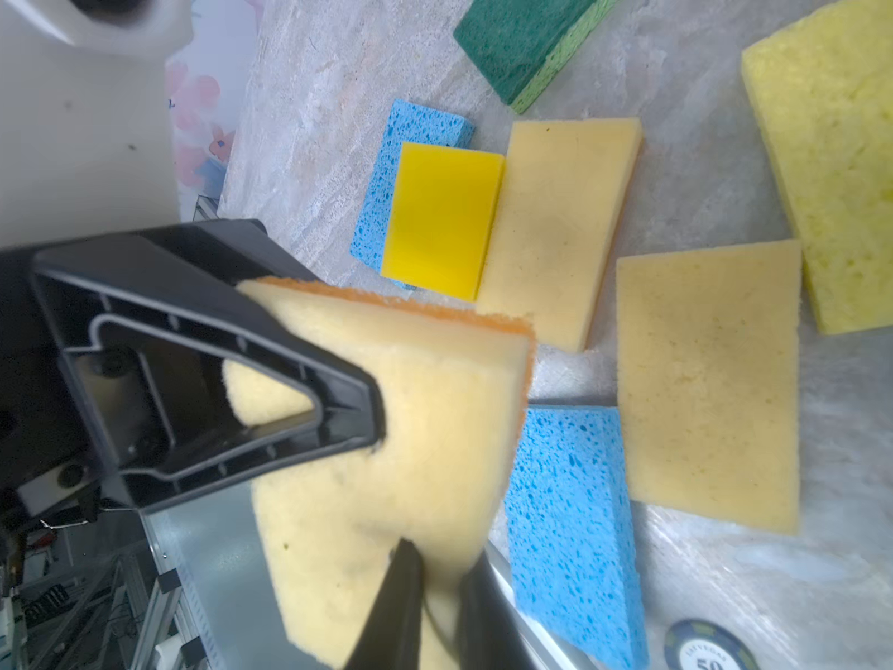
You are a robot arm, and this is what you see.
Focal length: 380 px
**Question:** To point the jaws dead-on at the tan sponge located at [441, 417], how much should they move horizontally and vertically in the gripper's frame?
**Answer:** 0.1 cm to the right; 4.3 cm up

